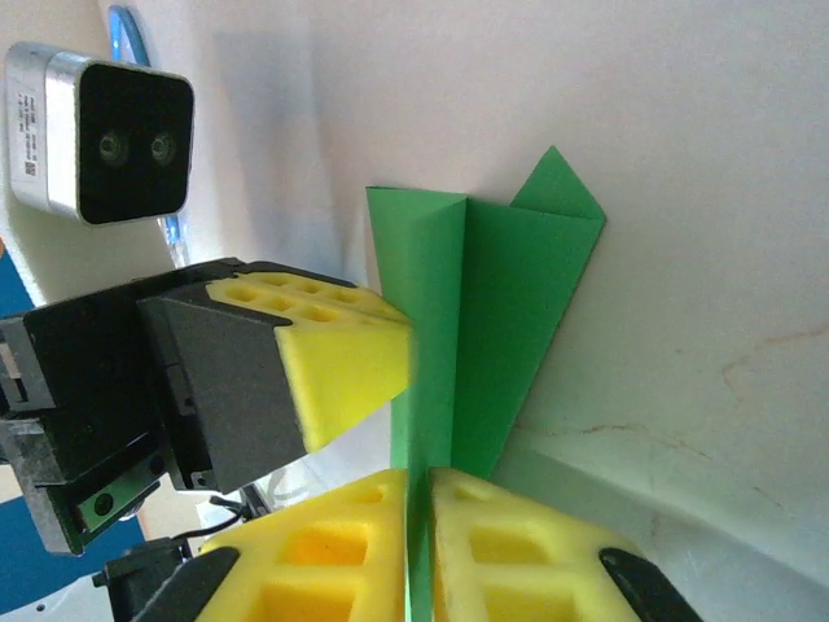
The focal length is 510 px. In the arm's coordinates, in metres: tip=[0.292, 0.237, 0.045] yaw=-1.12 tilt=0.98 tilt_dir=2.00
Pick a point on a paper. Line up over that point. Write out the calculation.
Paper: at (486, 311)
Spot straight below the gripper: (550, 427)
Offset right in the picture ≈ -0.020 m
Offset up in the picture ≈ 0.021 m
Picture right, in the arm's axes = (cos(yaw), sin(yaw)) = (cos(-1.12), sin(-1.12)) = (0.436, -0.900)
Picture up, in the arm's axes = (-sin(yaw), cos(yaw)) = (0.900, 0.436)
Move = offset right * picture right + offset up * picture up = -0.020 * (0.436, -0.900) + 0.021 * (0.900, 0.436) = (0.010, 0.027) m
Target = tip + move = (0.292, 0.237) + (0.010, 0.027) = (0.302, 0.264) m
Distance to move = sqrt(0.010^2 + 0.027^2) = 0.029 m
Lined up already (within 0.02 m)? 0.029 >= 0.02, so no
